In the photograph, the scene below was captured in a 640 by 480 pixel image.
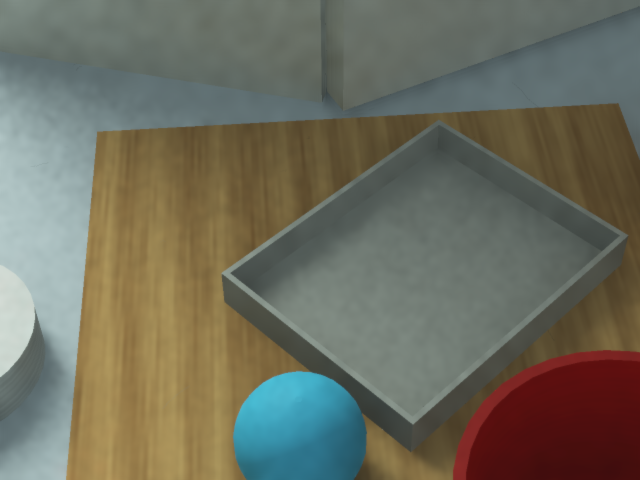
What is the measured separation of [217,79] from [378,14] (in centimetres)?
7.9

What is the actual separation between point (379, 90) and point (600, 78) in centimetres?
9.6

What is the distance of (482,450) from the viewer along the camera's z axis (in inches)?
11.35

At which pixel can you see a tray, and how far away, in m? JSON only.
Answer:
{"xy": [423, 278], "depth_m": 0.420}

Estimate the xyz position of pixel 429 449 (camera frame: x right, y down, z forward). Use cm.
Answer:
(3.5, 6.6, 37.5)

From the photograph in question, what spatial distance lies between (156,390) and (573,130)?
0.202 meters

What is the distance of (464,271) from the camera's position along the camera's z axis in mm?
422

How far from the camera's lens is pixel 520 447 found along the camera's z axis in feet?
1.001

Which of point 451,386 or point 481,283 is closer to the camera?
point 451,386

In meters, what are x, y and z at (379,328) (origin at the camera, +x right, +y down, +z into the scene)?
(0.020, 0.030, 0.405)

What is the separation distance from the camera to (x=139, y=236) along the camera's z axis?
0.440 meters

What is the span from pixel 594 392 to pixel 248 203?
0.186 meters

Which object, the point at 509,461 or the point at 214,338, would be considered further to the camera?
the point at 214,338

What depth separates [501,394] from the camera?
0.289 m

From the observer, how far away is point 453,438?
37.7 centimetres

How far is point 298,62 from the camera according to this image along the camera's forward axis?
0.481 meters

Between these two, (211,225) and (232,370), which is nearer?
(232,370)

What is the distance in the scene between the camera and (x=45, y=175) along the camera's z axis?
46.5 centimetres
